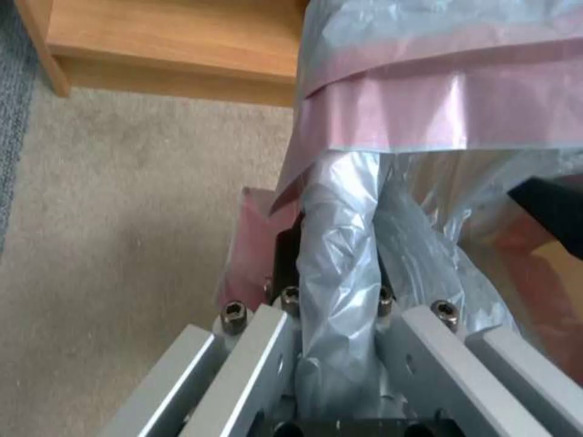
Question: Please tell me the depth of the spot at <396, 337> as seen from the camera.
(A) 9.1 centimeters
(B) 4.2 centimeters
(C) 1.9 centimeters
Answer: A

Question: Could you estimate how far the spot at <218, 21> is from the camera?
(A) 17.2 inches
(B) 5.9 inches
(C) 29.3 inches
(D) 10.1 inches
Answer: A

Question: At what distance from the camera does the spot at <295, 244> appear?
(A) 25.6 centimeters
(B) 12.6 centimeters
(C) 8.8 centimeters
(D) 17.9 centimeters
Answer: B

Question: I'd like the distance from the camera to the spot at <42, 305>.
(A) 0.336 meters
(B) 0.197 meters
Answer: A

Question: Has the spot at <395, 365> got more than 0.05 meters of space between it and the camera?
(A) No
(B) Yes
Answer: B

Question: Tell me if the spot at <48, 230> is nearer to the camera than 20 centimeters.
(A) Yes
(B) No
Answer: B

